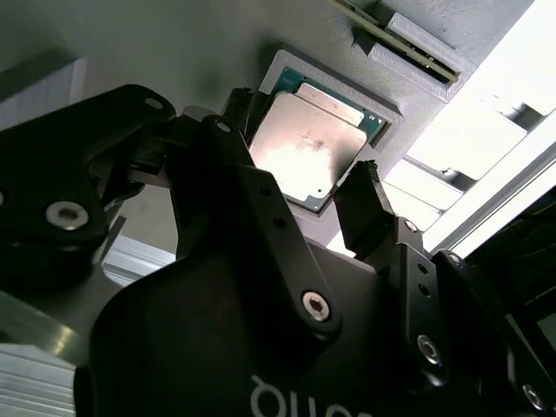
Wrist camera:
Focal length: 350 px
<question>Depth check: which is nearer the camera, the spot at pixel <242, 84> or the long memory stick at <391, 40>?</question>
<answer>the long memory stick at <391, 40></answer>
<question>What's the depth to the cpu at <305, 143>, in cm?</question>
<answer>14.3 cm</answer>
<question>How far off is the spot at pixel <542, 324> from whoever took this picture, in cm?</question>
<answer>105.5 cm</answer>
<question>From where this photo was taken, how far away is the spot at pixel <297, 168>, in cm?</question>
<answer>15.1 cm</answer>
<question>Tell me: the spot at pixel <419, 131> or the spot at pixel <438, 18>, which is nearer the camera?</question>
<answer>the spot at pixel <438, 18></answer>
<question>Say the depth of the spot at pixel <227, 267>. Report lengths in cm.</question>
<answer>7.6 cm</answer>
